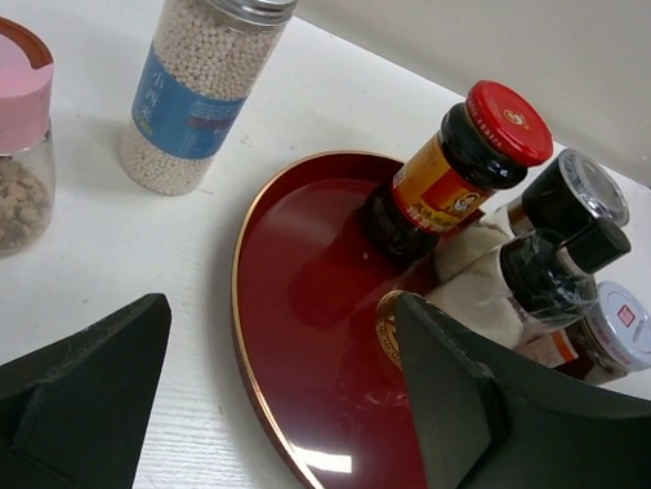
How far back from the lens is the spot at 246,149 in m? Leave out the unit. 0.386
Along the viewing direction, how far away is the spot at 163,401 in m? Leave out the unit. 0.255
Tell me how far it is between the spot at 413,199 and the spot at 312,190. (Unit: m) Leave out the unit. 0.080
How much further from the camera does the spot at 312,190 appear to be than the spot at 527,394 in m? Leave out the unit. 0.317
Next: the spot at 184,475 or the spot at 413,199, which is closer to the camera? spot at 184,475
